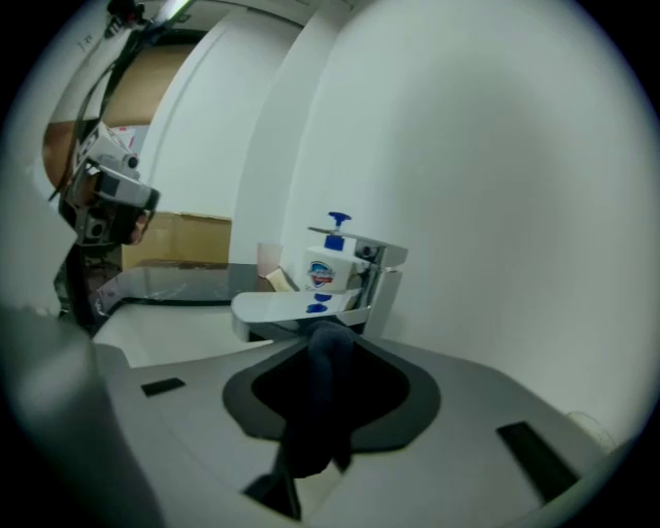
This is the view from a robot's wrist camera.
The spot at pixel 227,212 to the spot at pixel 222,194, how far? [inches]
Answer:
4.3
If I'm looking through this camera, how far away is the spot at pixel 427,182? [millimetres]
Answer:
178
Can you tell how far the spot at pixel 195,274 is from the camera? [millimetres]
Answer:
350
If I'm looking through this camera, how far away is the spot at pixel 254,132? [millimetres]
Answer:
472
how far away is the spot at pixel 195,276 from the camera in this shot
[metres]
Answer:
0.339
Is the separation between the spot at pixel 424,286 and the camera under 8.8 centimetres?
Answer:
No
